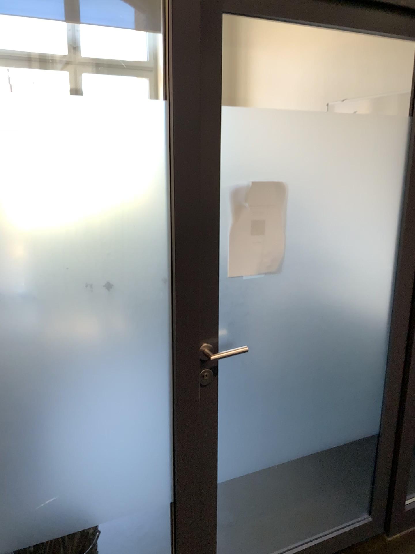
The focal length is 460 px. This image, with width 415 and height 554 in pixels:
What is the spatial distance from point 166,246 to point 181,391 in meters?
0.45

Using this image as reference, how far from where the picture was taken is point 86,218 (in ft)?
3.96

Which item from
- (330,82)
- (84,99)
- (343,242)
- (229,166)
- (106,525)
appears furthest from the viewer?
(330,82)

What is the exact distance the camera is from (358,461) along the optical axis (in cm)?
255

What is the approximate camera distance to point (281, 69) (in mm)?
4402

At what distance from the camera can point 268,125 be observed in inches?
55.0

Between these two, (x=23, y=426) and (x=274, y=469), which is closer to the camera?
(x=23, y=426)

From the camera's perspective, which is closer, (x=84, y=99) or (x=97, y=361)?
(x=84, y=99)

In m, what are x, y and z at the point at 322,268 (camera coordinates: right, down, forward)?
(0.40, -0.01, 1.60)

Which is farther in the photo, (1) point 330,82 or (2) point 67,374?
(1) point 330,82

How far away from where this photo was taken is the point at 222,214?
1.41 m

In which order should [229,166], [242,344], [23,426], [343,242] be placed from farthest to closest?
[343,242] > [242,344] > [229,166] > [23,426]

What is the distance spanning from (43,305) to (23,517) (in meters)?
0.62

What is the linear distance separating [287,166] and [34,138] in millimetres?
743

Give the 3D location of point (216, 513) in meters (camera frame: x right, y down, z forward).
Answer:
(0.04, 1.10, 2.11)

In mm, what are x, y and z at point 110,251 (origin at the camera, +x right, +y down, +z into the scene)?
(-260, -54, 1251)

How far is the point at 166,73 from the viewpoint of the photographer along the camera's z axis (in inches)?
46.5

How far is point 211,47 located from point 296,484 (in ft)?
6.67

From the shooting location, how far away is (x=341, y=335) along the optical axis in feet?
5.60

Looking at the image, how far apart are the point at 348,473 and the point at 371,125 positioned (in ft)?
5.84

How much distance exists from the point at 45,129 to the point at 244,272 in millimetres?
707

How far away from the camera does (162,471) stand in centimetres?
149

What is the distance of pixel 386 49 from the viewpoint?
318 centimetres
